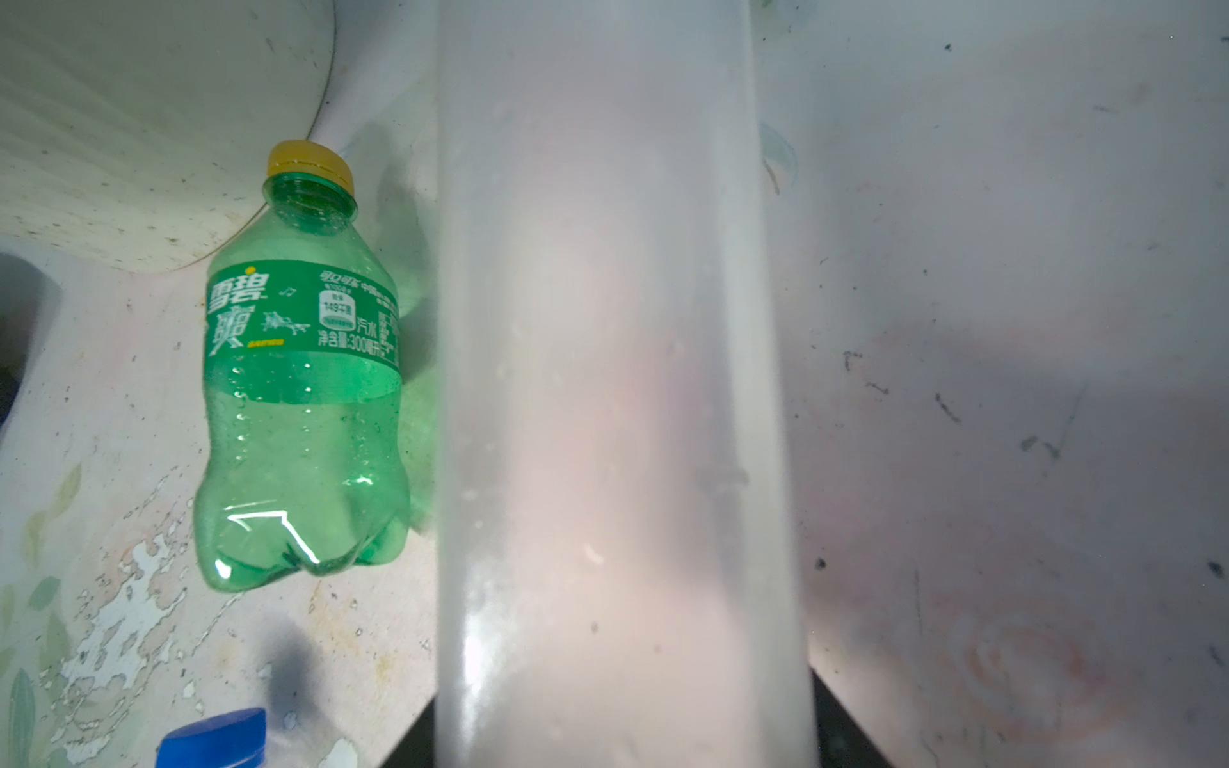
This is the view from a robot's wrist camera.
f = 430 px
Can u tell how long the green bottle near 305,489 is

15.7 centimeters

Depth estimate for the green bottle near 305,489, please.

13.7 centimeters

